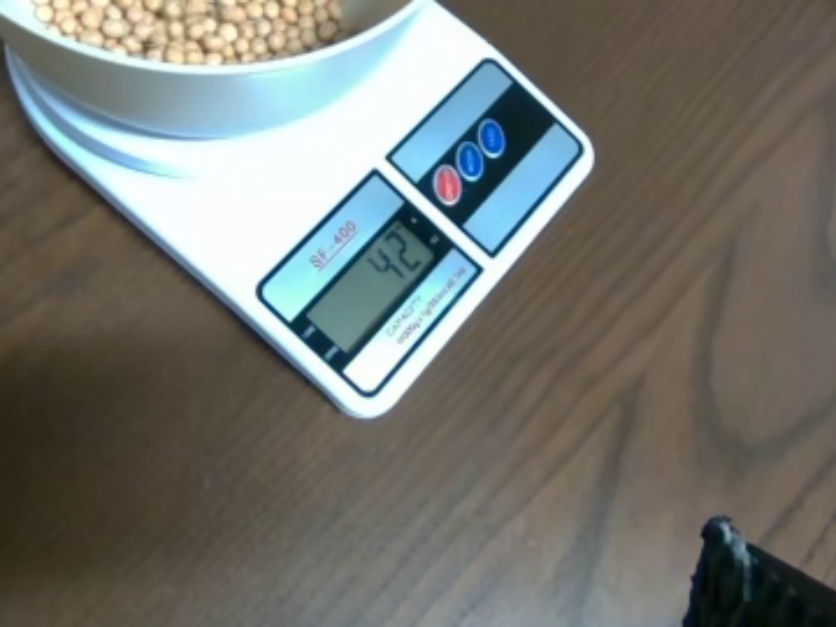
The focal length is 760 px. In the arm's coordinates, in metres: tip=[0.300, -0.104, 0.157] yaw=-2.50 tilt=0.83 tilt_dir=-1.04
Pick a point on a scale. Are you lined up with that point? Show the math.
Scale: at (351, 219)
Where the gripper would land, going straight down: (281, 596)
Offset right in the image ≈ 0.019 m
Offset up in the image ≈ 0.128 m
Image right, in the arm's axes = (cos(yaw), sin(yaw)) = (cos(-2.50), sin(-2.50)) = (-0.801, -0.598)
Image up, in the arm's axes = (-sin(yaw), cos(yaw)) = (0.598, -0.801)
Move = offset right × image right + offset up × image up = 0.019 × (-0.801, -0.598) + 0.128 × (0.598, -0.801) = (0.061, -0.114) m
New position = tip + move = (0.300, -0.104) + (0.061, -0.114) = (0.361, -0.218) m
Length of the move = √(0.061² + (-0.114)²) = 0.129 m
Lined up (within 0.02 m)? 0.129 ≥ 0.02, so no
